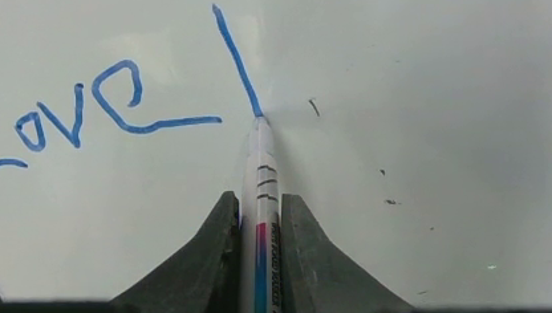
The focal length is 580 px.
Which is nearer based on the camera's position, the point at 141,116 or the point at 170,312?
the point at 170,312

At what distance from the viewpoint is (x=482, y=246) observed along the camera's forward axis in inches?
8.49

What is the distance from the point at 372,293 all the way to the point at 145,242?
15.9 cm

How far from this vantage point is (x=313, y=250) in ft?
0.347

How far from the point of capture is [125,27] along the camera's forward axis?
0.618 feet

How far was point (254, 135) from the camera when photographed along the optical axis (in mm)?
193

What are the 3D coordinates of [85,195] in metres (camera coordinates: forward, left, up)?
(0.223, 0.074, -0.015)

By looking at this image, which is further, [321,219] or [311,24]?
[321,219]

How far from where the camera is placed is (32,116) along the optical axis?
8.22 inches

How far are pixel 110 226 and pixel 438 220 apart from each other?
0.415ft

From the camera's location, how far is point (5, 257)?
24.4 centimetres

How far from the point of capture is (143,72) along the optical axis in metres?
0.195

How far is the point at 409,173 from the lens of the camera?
0.204 m

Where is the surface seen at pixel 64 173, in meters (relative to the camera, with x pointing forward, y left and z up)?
(0.219, 0.081, -0.006)

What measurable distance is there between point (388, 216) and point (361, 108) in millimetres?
45

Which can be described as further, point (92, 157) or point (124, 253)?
point (124, 253)

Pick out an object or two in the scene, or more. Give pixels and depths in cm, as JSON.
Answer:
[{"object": "thin marker", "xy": [258, 159], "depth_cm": 17.1}]

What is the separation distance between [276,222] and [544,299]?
0.144m
